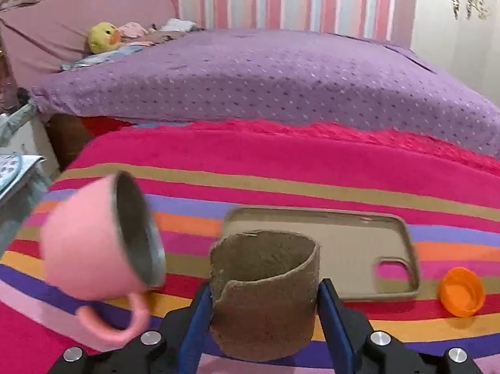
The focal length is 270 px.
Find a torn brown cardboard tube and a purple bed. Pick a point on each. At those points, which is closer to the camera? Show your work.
Torn brown cardboard tube: at (265, 293), depth ~ 9.5 cm
Purple bed: at (265, 82), depth ~ 75.8 cm
Depths: 9.5 < 75.8
Closer: torn brown cardboard tube
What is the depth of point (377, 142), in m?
0.285
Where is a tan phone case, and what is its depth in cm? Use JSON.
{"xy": [335, 249], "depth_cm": 19.6}
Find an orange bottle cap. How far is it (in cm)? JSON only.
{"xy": [462, 298], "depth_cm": 15.9}
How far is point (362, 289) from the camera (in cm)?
17.3
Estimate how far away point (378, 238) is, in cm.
20.1
